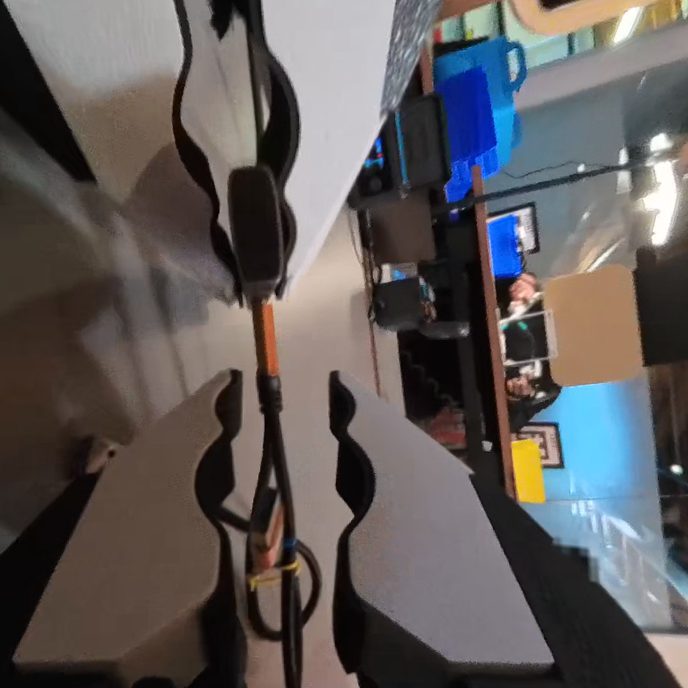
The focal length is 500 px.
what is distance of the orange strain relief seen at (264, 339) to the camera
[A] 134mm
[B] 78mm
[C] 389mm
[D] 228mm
[A] 134mm

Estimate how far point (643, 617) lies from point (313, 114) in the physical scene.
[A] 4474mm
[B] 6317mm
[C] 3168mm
[A] 4474mm

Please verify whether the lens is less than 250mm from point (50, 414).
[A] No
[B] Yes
[B] Yes

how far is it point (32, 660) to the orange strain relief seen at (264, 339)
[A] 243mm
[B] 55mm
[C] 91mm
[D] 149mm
[C] 91mm

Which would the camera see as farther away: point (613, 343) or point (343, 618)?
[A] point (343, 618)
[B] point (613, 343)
[B] point (613, 343)

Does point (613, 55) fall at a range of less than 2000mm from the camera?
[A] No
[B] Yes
[A] No

